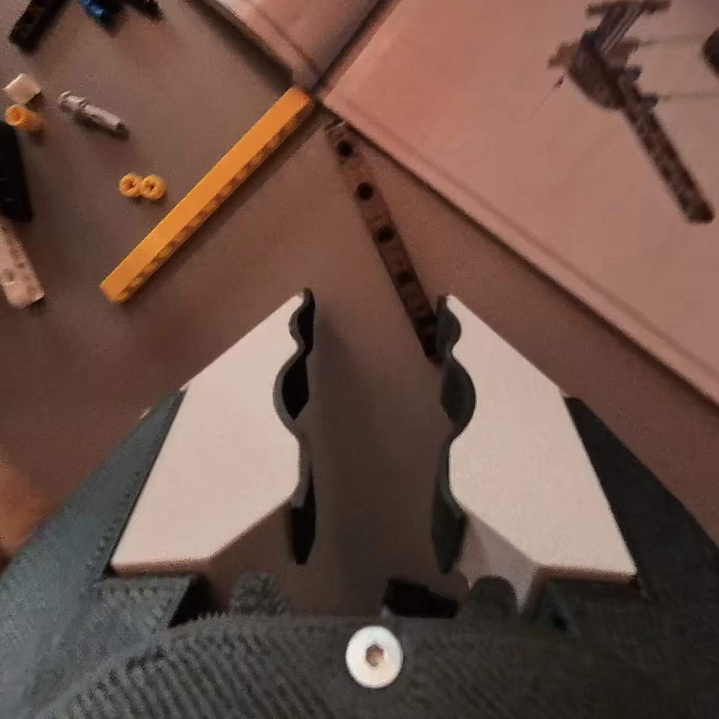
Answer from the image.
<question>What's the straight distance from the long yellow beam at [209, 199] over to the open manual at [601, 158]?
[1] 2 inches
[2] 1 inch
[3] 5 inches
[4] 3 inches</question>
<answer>[3] 5 inches</answer>
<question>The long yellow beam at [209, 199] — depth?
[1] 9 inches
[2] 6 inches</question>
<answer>[2] 6 inches</answer>
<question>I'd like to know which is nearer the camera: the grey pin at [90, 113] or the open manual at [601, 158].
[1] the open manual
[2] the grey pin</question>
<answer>[1] the open manual</answer>
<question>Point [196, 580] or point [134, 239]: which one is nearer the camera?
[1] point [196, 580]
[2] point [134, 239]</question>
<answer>[1] point [196, 580]</answer>
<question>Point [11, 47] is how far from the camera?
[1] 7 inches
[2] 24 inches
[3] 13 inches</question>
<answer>[1] 7 inches</answer>
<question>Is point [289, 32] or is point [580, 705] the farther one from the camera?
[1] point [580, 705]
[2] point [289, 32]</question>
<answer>[2] point [289, 32]</answer>
